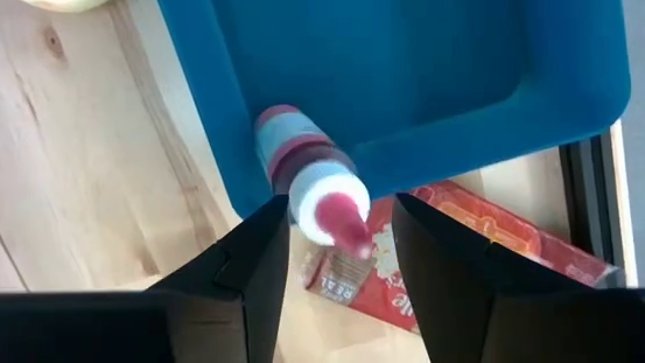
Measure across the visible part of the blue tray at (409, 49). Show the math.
Physical span: about 18.9 cm
Opposite edges: (187, 81), (624, 35)
Apparent span = sqrt((624 - 187)^2 + (81 - 35)^2) = 439 px
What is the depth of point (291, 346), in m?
0.28
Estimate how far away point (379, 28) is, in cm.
22.1
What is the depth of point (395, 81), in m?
0.23
